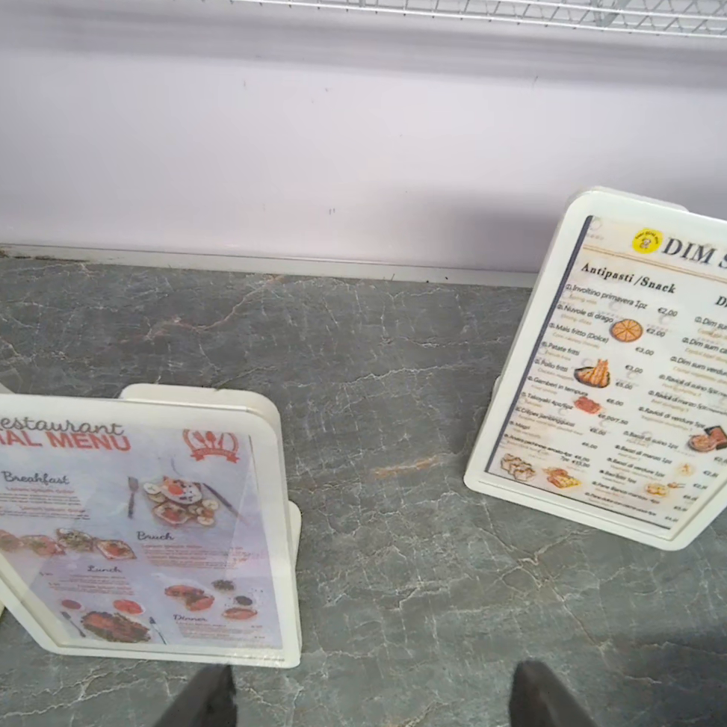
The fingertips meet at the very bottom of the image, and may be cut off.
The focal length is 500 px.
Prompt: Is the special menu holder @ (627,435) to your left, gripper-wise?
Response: nope

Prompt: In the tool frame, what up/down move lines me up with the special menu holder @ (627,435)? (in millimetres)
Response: 67 down

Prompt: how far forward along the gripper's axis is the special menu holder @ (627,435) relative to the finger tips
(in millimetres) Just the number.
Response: 210

